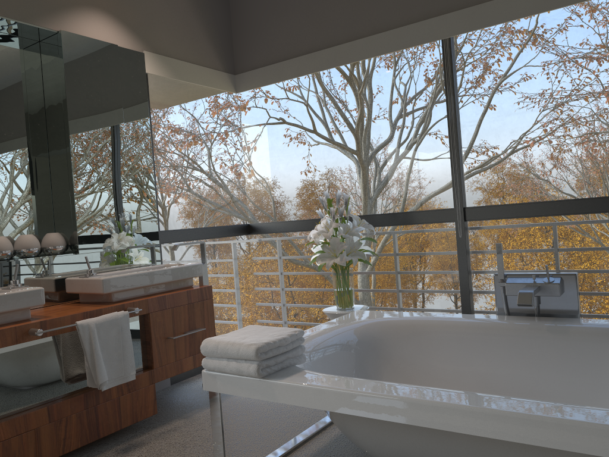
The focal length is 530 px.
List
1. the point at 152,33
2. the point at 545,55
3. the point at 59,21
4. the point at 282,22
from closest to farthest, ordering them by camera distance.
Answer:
the point at 59,21 → the point at 152,33 → the point at 282,22 → the point at 545,55

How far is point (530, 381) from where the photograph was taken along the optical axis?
2.44 metres

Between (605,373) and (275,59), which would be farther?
(275,59)

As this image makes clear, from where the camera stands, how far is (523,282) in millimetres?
2687

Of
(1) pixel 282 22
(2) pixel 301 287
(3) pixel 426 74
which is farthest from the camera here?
(2) pixel 301 287

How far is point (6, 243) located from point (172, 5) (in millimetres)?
2111

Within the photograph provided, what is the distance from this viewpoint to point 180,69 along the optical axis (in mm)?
3912

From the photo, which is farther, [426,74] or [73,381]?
[426,74]

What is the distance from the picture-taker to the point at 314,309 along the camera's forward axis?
1401 inches

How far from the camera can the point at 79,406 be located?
8.51 ft

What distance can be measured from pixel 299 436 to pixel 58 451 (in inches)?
45.0

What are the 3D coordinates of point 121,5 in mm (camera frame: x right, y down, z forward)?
(-1221, -1455, 3520)

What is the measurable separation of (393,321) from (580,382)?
3.06 feet

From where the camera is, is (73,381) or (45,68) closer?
(73,381)

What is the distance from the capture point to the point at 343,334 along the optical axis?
275 centimetres

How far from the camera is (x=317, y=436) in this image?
2.63 metres

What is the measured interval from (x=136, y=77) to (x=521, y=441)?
3.17 metres

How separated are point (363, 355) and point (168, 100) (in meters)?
7.84

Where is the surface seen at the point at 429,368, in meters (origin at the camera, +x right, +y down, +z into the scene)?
(0.64, 0.75, 2.72)

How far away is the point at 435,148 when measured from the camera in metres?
5.45

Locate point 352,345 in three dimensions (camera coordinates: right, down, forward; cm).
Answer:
(25, 63, 273)

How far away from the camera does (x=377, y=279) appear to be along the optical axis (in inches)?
2311

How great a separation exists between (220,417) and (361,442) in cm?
57
